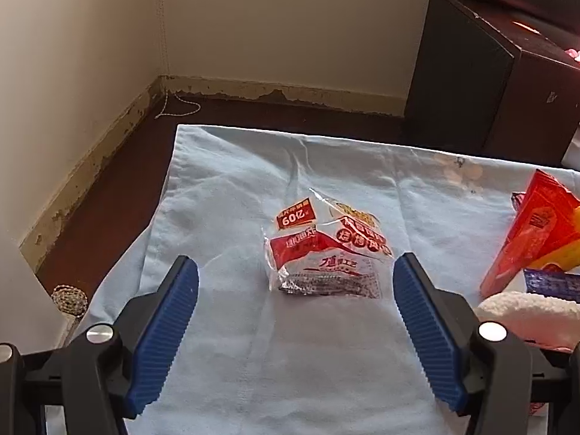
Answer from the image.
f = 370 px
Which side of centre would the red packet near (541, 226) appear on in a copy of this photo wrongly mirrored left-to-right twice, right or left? Right
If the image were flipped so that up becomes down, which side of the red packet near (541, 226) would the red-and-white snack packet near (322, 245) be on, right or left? Left
